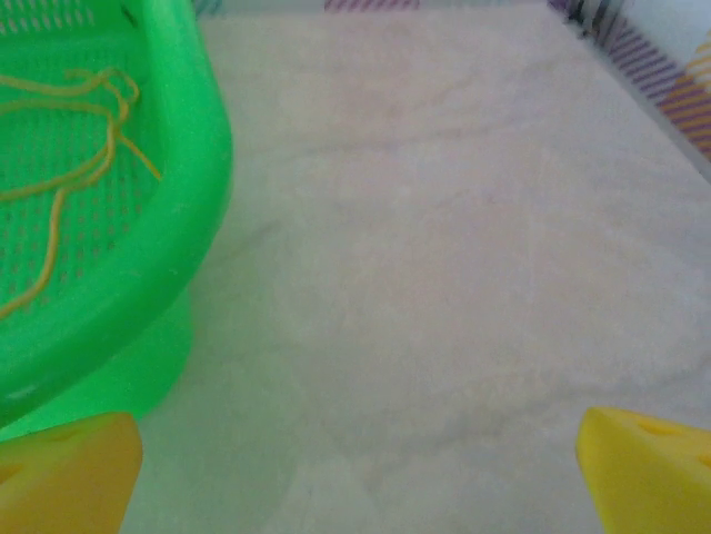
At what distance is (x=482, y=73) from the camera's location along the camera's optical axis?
0.309m

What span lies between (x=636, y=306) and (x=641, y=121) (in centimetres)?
15.2

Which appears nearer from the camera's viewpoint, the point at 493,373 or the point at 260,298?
the point at 493,373

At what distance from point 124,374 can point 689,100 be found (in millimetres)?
414

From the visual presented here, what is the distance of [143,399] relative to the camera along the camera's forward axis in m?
0.159

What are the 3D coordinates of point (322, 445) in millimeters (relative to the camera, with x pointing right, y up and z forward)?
(-10, -63, 155)

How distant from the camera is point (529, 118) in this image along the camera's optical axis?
0.277 m

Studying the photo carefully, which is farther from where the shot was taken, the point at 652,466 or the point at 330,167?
the point at 330,167

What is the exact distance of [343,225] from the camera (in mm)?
220

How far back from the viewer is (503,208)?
0.227m

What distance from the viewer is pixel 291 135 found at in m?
0.264

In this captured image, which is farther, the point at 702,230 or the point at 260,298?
the point at 702,230

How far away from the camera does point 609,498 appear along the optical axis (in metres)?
0.083

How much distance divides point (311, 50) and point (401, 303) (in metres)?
0.233

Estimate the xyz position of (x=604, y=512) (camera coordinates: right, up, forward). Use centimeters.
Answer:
(5.0, -4.8, 8.5)

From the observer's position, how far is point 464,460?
0.500ft

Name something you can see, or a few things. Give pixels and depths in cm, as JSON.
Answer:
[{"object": "green basket", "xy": [189, 211], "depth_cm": 9.4}]

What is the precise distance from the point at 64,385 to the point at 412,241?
6.36 inches
